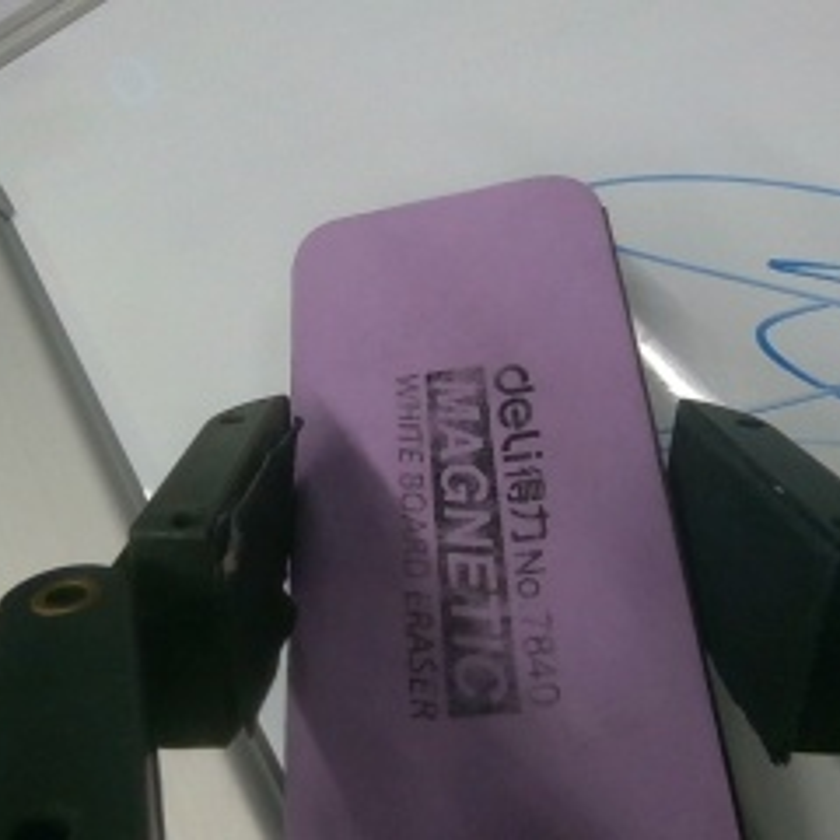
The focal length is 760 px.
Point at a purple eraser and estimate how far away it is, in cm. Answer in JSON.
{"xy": [502, 715], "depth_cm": 7.8}
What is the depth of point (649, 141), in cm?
15.5
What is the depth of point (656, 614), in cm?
7.8
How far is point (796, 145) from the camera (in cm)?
14.7
